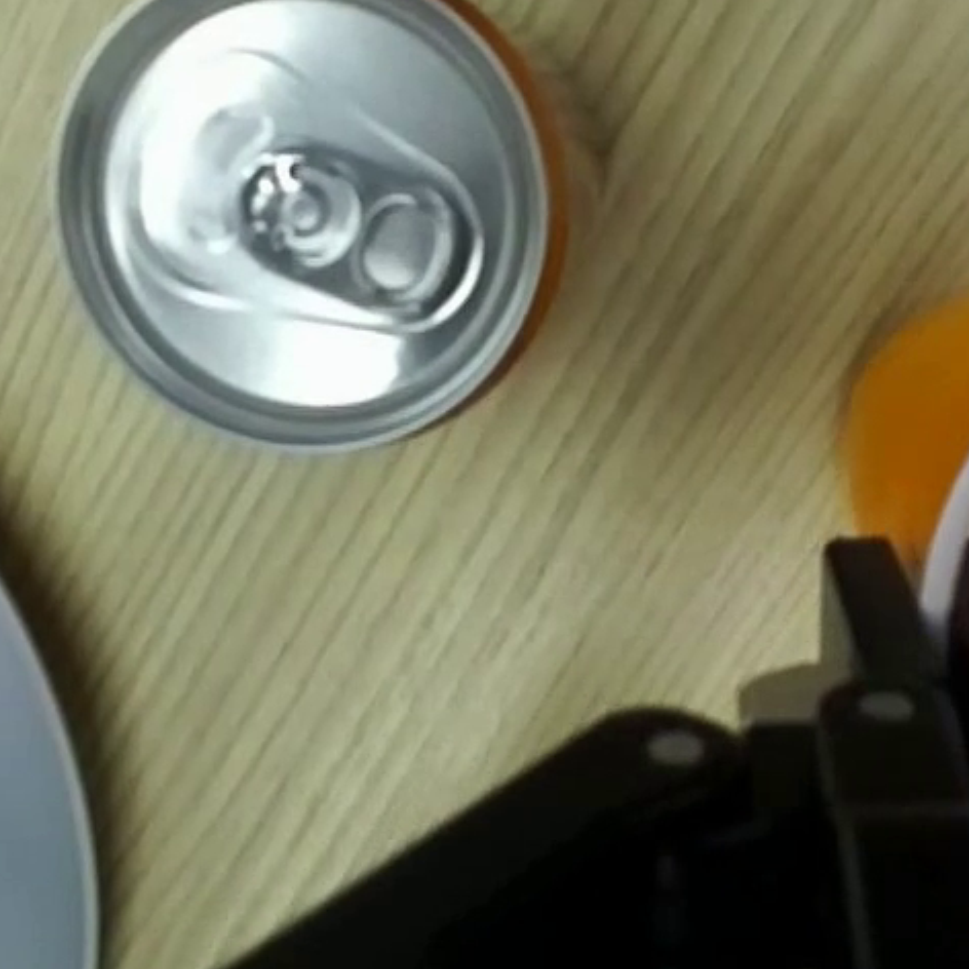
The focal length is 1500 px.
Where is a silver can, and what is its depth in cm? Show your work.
Location: (317, 148)
Opposite edges: (65, 114), (554, 277)
Apparent span = √((554 − 65)² + (277 − 114)²) = 515 px
Physical span ≈ 5.5 cm
Distance from the camera = focal length × physical span ÷ apparent span = 1500 × 5.5 ÷ 515 = 16.0 cm
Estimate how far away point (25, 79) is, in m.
0.261
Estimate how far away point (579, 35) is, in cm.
25.7
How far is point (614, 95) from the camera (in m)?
0.260
